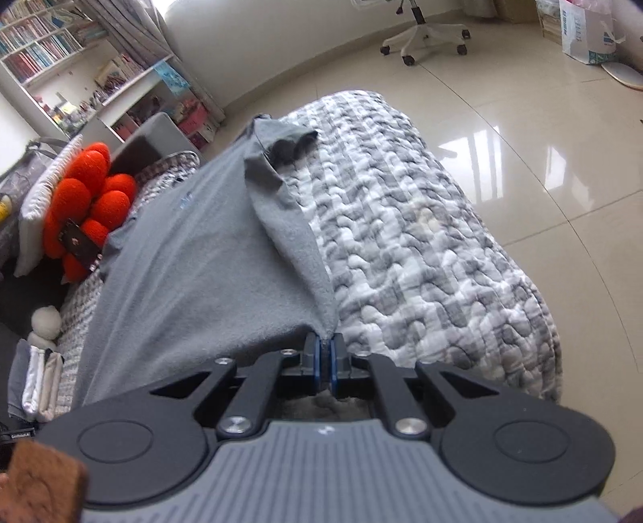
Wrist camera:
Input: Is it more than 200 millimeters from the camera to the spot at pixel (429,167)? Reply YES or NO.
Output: YES
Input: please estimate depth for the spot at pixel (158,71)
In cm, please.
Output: 133.7 centimeters
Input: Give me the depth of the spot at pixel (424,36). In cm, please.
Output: 120.6 centimeters
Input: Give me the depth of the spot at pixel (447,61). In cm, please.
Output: 113.6 centimeters
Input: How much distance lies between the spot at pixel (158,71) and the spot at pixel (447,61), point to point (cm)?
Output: 165.4 centimeters
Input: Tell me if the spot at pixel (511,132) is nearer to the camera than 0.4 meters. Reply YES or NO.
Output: NO
